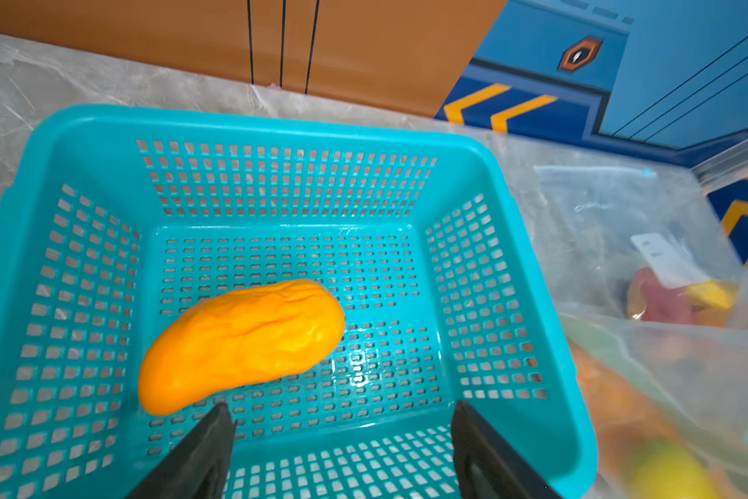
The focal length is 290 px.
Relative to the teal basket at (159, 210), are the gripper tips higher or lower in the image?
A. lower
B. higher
A.
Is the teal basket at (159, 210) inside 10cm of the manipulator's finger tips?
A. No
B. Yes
A.
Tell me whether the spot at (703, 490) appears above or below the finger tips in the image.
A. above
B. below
B.
